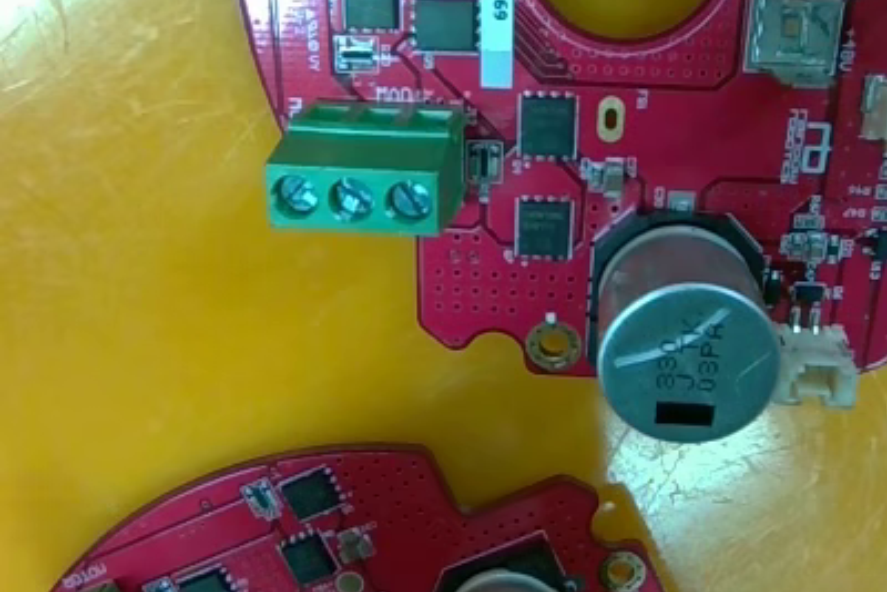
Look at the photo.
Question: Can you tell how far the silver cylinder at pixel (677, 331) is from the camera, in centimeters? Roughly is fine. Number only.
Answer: 7

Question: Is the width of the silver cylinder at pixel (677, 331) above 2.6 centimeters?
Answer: No.

